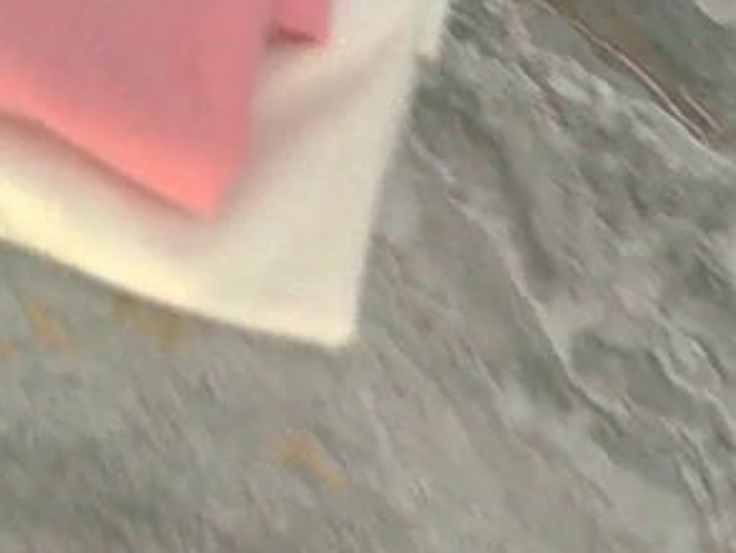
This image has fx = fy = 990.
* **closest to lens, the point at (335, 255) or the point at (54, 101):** the point at (54, 101)
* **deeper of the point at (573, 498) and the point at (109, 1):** the point at (573, 498)
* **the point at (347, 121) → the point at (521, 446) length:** 76 millimeters
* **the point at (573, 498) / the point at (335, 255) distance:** 74 millimeters
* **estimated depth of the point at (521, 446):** 207 millimeters
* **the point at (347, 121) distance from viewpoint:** 197 millimeters
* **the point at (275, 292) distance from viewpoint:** 190 millimeters
